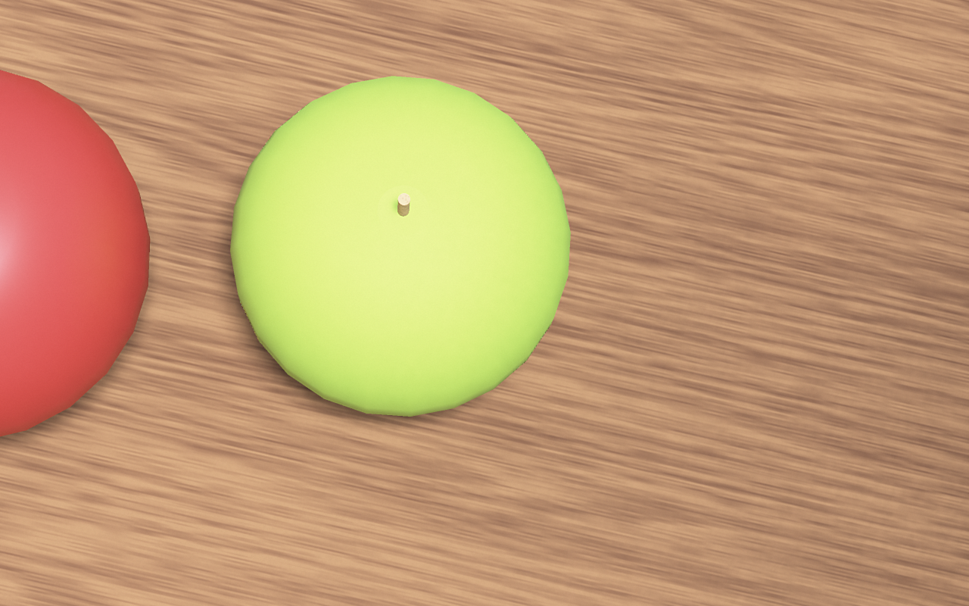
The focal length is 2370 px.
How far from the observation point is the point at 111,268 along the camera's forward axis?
497 millimetres

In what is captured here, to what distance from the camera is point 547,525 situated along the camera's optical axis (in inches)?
21.59

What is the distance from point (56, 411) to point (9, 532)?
0.045m

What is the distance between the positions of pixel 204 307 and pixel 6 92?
81 millimetres

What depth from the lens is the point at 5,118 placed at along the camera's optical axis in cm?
49.0

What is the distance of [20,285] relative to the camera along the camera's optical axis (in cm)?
48.2

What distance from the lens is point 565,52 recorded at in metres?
0.570

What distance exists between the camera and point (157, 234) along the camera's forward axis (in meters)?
0.557

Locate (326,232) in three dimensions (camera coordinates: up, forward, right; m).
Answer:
(0.015, 0.491, -0.033)

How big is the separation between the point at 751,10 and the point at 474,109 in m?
0.099

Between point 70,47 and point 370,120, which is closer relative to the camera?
point 370,120

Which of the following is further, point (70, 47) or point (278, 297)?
point (70, 47)

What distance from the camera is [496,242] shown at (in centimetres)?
49.5

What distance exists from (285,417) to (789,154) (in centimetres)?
13.6

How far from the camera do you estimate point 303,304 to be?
0.496 meters

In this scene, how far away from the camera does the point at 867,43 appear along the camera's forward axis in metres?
0.575

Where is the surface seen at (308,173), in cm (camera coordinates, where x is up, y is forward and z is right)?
(2.7, 49.6, -3.7)

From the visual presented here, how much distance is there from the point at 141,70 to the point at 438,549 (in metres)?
0.134

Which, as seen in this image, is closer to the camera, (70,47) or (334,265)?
(334,265)

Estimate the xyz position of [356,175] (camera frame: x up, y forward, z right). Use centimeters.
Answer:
(2.7, 49.3, -2.7)
